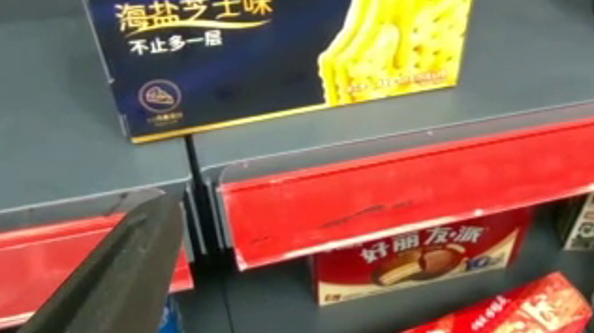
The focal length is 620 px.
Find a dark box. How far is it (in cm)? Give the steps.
Pixel: (279, 10)
Edges: (89, 19), (468, 19)
Size in the image = 468 - 89 = 379 px
Physical size ≈ 16.5 cm
Distance from the camera = focal length × physical size / size in the image = 620 × 16.5 / 379 = 27.0 cm
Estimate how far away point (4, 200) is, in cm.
26.3
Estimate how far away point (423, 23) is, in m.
0.291
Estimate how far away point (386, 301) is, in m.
0.730
